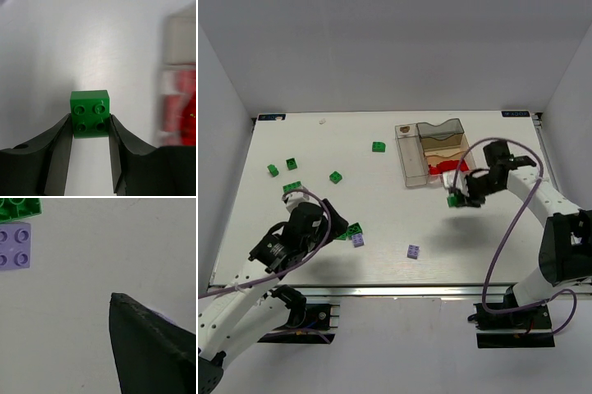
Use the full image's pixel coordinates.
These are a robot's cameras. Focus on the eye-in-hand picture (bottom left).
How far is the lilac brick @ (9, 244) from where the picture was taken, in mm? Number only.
253
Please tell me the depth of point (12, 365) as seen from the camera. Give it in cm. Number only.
30
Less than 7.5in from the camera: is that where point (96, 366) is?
no
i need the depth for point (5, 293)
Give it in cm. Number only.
28
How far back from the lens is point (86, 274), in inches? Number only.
13
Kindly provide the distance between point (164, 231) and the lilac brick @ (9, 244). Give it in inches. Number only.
7
